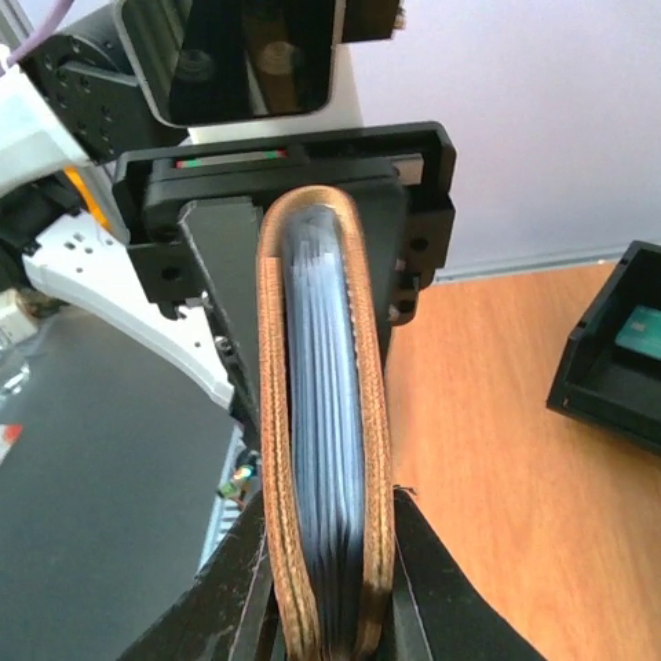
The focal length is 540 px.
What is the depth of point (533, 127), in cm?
58.9
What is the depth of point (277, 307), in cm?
8.4
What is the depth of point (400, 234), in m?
0.14
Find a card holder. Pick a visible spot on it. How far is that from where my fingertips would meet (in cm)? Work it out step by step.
Where the fingertips would meet: at (330, 518), depth ≈ 9.5 cm
Card holder: at (322, 393), depth ≈ 7.7 cm
Forward = object depth - fingertip depth = 7.7 - 9.5 = -1.8 cm
Right of the fingertips ≈ -0.1 cm
Down from the fingertips ≈ -2.4 cm
Distance = √(forward² + right² + down²) = √((-1.8)² + (-0.1)² + (-2.4)²) = 3.0 cm
